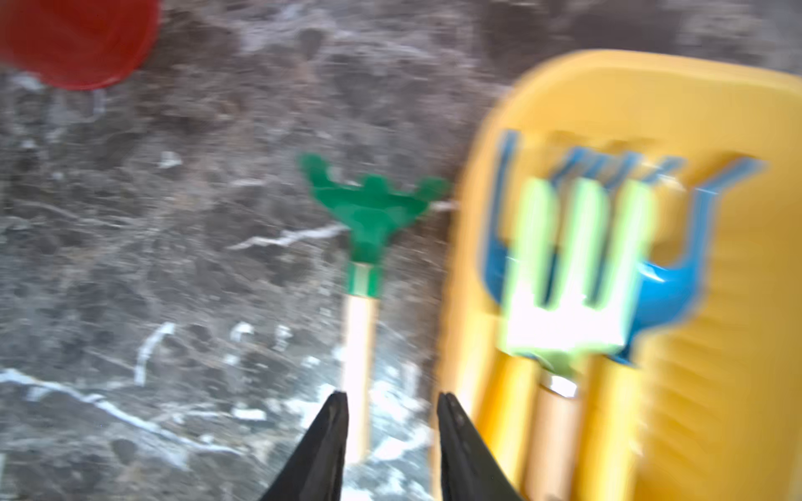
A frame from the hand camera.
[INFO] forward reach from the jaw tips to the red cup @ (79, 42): 11.0 cm
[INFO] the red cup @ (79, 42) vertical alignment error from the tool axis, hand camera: 11.2 cm up
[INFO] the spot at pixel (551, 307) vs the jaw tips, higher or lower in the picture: higher
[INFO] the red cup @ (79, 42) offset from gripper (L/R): 16.1 cm to the left
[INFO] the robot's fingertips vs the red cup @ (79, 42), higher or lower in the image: lower
